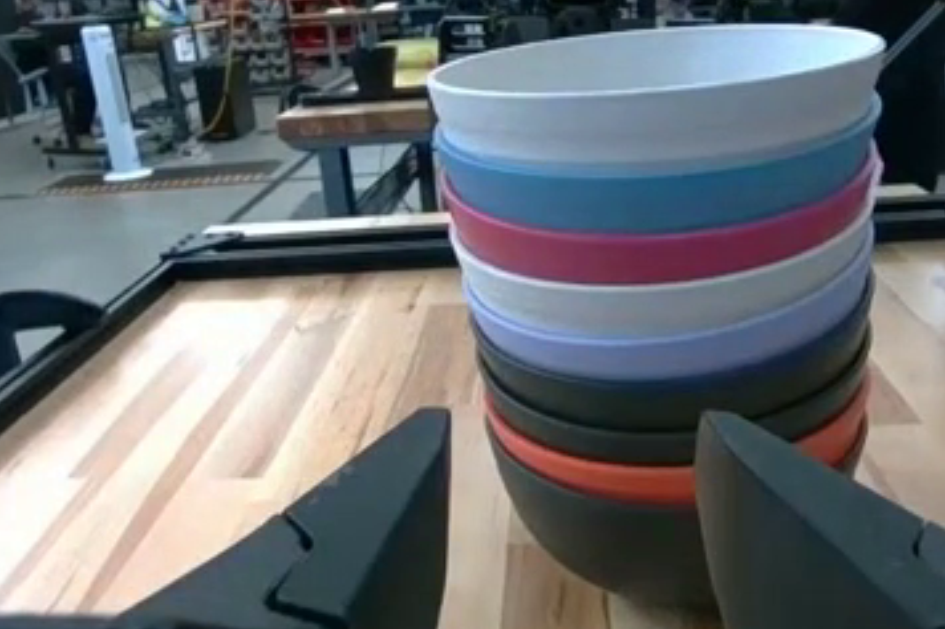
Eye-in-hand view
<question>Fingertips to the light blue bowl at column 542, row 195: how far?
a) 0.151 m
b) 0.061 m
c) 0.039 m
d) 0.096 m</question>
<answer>a</answer>
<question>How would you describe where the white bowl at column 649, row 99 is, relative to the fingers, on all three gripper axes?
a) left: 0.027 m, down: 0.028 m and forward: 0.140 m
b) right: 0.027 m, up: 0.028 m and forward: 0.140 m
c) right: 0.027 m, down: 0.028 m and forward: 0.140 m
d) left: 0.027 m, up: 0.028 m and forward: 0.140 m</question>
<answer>b</answer>
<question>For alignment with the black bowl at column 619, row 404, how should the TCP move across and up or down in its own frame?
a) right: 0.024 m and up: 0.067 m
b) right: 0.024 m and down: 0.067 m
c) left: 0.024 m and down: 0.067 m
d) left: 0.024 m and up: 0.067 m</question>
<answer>b</answer>
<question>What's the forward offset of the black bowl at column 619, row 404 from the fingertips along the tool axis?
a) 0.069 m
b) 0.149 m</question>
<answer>b</answer>
